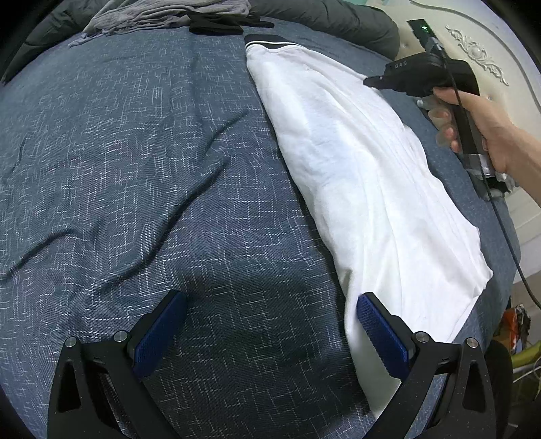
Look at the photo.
Query: The point at (220, 234) vs the point at (175, 100), which is nearer the lens?
[A] the point at (175, 100)
[B] the point at (220, 234)
Result: B
Query: The point at (187, 372) vs the point at (237, 162), which is nearer the lens?
[A] the point at (187, 372)
[B] the point at (237, 162)
Result: A
Query: The point at (183, 69) vs the point at (352, 224), which is nearer the lens?
[A] the point at (352, 224)
[B] the point at (183, 69)
Result: A
Query: What distance is the point at (326, 134) from the camera at?
[A] 299 millimeters
[B] 646 millimeters
[C] 64 millimeters
[D] 139 millimeters
Result: D
